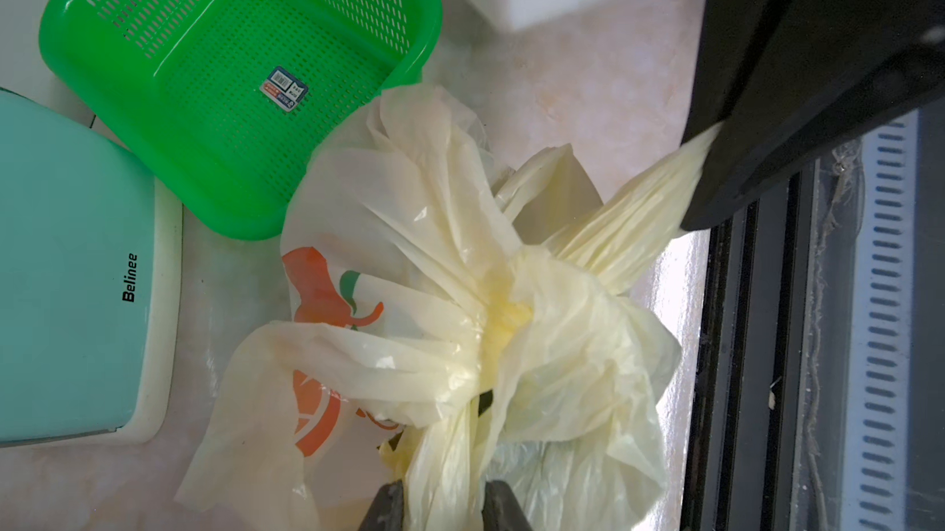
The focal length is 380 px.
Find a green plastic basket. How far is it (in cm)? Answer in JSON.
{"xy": [243, 80], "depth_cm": 44.1}
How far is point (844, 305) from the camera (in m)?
0.301
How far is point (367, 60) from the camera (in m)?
0.418
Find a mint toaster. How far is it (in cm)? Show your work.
Pixel: (16, 257)
Edge pixels: (34, 102), (34, 446)
Size in pixels = 446 - 102 = 344 px
Actual size ≈ 24.6 cm
Depth = focal length × actual size / size in pixels = 380 × 24.6 / 344 = 27.2 cm
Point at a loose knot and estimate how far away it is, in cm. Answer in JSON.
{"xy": [504, 312], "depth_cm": 9.4}
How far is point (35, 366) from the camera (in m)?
0.279
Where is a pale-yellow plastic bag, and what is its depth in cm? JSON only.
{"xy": [401, 229], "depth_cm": 9.8}
